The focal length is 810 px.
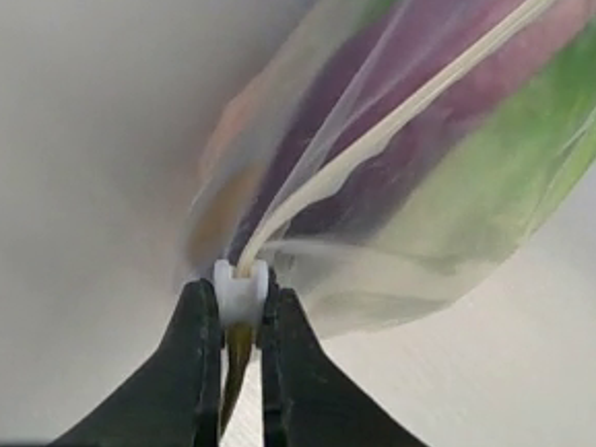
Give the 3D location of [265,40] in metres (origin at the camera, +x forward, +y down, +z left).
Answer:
(0.408, -0.094, 0.017)

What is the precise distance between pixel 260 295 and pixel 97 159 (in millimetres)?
248

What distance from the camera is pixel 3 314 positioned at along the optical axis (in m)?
0.339

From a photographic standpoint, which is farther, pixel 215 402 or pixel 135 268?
pixel 135 268

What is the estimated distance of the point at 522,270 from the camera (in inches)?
16.87

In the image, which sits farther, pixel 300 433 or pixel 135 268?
pixel 135 268

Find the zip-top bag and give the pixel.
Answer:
(506, 116)

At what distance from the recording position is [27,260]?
1.139ft

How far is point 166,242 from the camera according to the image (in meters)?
0.369

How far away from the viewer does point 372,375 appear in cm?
38.9

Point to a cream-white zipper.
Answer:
(537, 7)

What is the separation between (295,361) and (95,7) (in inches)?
12.53

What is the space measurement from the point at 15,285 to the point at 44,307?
0.62 inches

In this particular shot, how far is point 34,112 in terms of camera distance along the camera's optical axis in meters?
0.362

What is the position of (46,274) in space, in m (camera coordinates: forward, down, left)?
(0.348, 0.023, 0.110)

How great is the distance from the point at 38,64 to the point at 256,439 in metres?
0.199

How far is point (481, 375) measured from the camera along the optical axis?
16.06 inches

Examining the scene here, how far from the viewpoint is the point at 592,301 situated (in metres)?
0.439

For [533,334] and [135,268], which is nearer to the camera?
[135,268]
